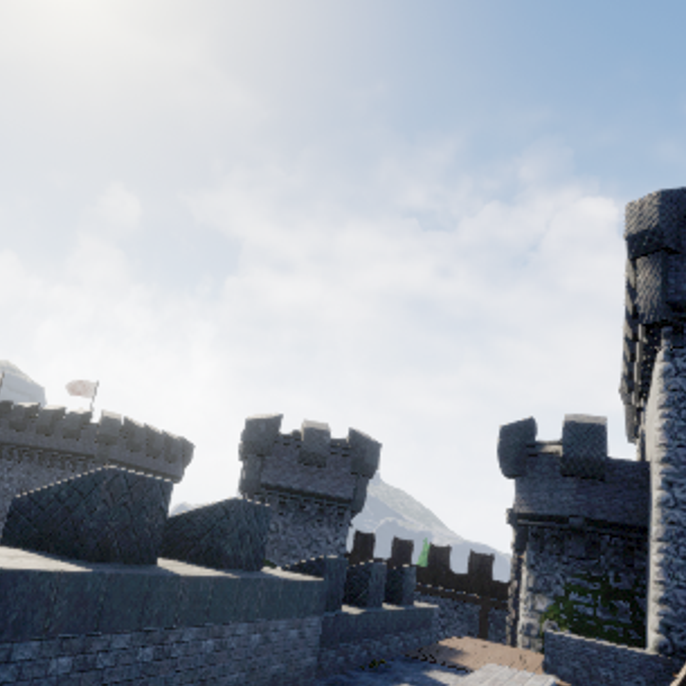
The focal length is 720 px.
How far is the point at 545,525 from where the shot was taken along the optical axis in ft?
86.3

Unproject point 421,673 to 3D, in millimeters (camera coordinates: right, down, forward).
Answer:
(1585, 6962, 15888)

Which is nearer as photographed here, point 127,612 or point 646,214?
point 127,612

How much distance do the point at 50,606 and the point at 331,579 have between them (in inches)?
341

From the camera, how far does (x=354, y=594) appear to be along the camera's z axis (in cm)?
1641

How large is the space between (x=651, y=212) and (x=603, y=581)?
11.9 m

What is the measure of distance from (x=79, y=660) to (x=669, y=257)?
65.8ft

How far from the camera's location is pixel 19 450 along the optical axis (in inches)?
2011

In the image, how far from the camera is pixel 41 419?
165 ft

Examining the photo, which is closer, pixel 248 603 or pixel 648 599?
pixel 248 603

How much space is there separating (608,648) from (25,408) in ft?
143

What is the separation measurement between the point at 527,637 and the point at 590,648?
22.9 ft

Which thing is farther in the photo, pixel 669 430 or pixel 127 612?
pixel 669 430

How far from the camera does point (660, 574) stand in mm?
20042

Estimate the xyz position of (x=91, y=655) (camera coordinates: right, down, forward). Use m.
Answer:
(-2.34, 2.85, 6.61)

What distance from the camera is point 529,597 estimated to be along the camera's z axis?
26.7m

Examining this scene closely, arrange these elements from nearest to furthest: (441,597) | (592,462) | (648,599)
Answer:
(648,599), (592,462), (441,597)

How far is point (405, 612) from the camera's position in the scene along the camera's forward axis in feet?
60.3

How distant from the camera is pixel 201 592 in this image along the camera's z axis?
27.5ft

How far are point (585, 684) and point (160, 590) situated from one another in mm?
15676

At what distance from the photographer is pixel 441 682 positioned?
1531 centimetres

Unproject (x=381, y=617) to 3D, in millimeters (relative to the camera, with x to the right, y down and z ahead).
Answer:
(761, 6007, 16385)

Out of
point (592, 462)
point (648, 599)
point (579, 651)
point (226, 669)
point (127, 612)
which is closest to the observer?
point (127, 612)
